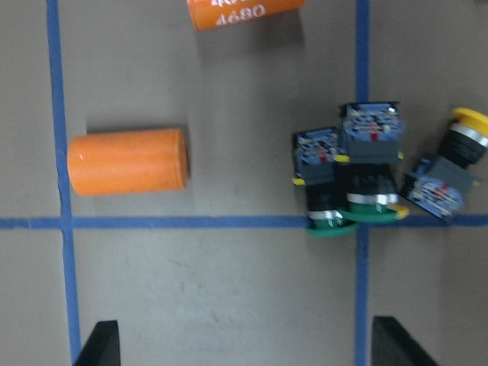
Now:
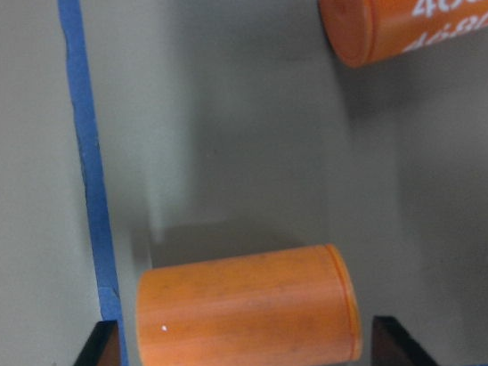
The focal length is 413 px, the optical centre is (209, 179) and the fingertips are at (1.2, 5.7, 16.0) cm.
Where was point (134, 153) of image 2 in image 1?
[81, 72]
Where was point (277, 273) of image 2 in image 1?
[144, 139]
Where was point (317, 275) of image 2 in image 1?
[162, 140]
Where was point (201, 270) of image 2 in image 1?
[107, 135]
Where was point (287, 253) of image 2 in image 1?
[152, 130]
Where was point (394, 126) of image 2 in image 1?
[227, 69]
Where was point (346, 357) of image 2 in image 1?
[172, 179]
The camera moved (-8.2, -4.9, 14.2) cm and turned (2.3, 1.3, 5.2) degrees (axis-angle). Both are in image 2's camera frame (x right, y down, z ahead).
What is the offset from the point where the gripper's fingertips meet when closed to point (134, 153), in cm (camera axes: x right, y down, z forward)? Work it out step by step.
In image 1: (81, 72)
Lens distortion: small
With the camera's turn undone = (81, 72) rotated by (-2.3, -1.3, -5.2) degrees = (63, 101)
Disparity in x = 63 - 134 = -71 px
Pixels from centre = 63 - 209 = -146 px
Depth = (focal length × move right - pixels from centre × move ahead) / disparity = (413 × (-8.2) - (-146) × 14.2) / (-71) = (-3386.6 - (-2073.2)) / (-71) = -1313.4 / (-71) = 18.5 cm
Right of the camera = (x - centre x) × depth / focal length = (134 - 209) × 18.5 / 413 = -3.4 cm
Down from the camera = (y - centre y) × depth / focal length = (153 - 179) × 18.5 / 413 = -1.2 cm
Offset = (right, down, depth) - fingertips = (-3.4, -1.2, 18.5) - (1.2, 5.7, 16.0) = (-4.6, -6.9, 2.5) cm
Between the fingers? no
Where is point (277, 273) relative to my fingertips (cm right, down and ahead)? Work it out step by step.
In image 1: (144, 139)
Lens distortion: small
With the camera's turn undone = (144, 139) rotated by (-2.3, -1.3, -5.2) degrees = (132, 162)
Disparity in x = 132 - 277 = -145 px
Pixels from centre = 132 - 209 = -77 px
Depth = (focal length × move right - pixels from centre × move ahead) / disparity = (413 × (-8.2) - (-77) × 14.2) / (-145) = (-3386.6 - (-1093.4)) / (-145) = -2293.2 / (-145) = 15.8 cm
Right of the camera = (x - centre x) × depth / focal length = (277 - 209) × 15.8 / 413 = 2.6 cm
Down from the camera = (y - centre y) × depth / focal length = (273 - 179) × 15.8 / 413 = 3.6 cm
Offset = (right, down, depth) - fingertips = (2.6, 3.6, 15.8) - (1.2, 5.7, 16.0) = (1.4, -2.1, -0.2) cm
Between the fingers? no
